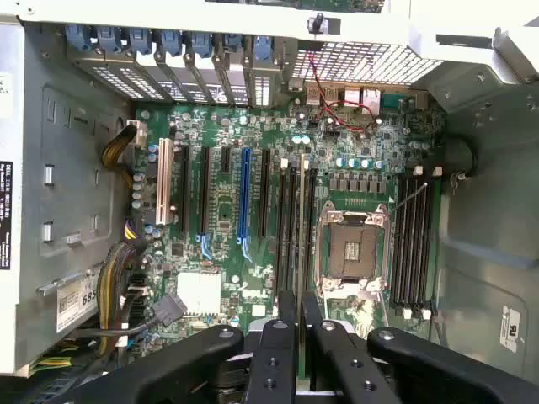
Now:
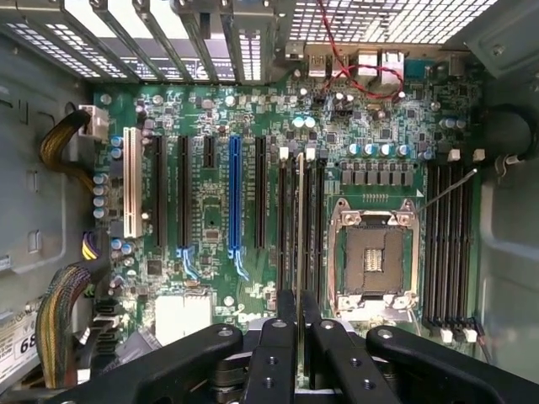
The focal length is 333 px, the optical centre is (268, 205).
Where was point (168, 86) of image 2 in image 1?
[194, 106]
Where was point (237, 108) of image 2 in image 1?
[249, 126]
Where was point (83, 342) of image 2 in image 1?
[122, 305]
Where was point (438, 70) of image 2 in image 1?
[409, 102]
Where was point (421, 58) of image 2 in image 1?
[395, 93]
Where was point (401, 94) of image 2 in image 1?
[378, 121]
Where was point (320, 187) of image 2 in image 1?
[311, 191]
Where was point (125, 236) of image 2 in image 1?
[157, 223]
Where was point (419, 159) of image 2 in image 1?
[392, 172]
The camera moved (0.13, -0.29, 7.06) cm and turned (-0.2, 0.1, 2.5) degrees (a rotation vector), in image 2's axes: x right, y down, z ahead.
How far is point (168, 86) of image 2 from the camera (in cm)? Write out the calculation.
Match in image 1: (194, 106)
Lens distortion: small
Without the rotation = (194, 106) rotated by (0.2, -0.1, -2.5) degrees = (189, 108)
Parallax in y = 108 - 86 = 22 px
Pixels from centre = 108 - 205 = -97 px
Depth = (focal length * move down - pixels from centre * move ahead) / parallax = (333 * (-0.29) - (-97) * 7.06) / 22 = (-96.57 - (-684.82)) / 22 = 588.25 / 22 = 26.7 cm
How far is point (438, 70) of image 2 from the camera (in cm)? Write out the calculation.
Match in image 1: (409, 102)
Lens distortion: small
Without the rotation = (409, 102) rotated by (0.2, -0.1, -2.5) degrees = (404, 95)
Parallax in x = 404 - 438 = -34 px
Pixels from centre = 404 - 268 = 136 px
Depth = (focal length * move right - pixels from centre * move ahead) / parallax = (333 * 0.13 - 136 * 7.06) / (-34) = (43.29 - 960.16) / (-34) = -916.87 / (-34) = 27.0 cm
